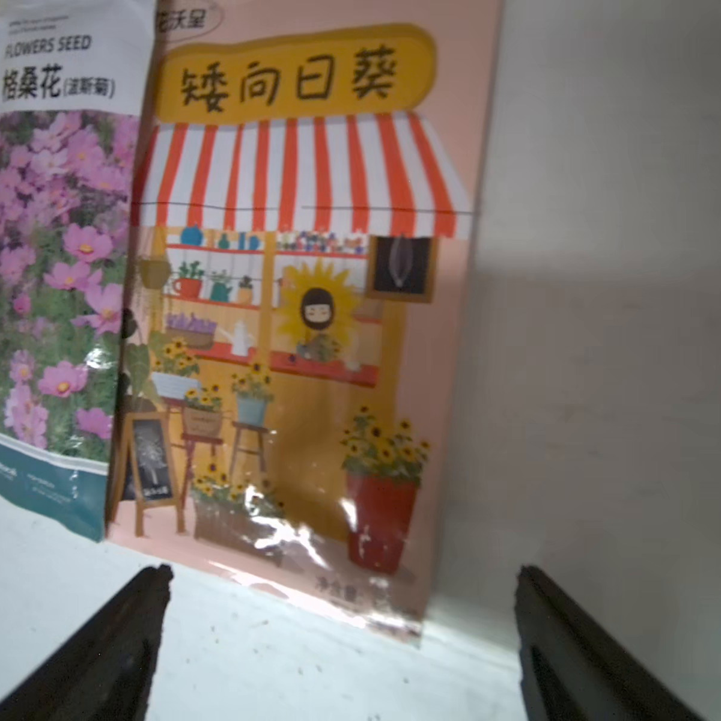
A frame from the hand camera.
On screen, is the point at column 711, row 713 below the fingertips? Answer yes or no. yes
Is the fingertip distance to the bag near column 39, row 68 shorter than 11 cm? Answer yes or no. no
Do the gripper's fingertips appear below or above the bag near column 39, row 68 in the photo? below
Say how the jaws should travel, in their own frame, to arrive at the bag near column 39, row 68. left: 9.9 cm, then up: 10.7 cm, then forward: 9.5 cm
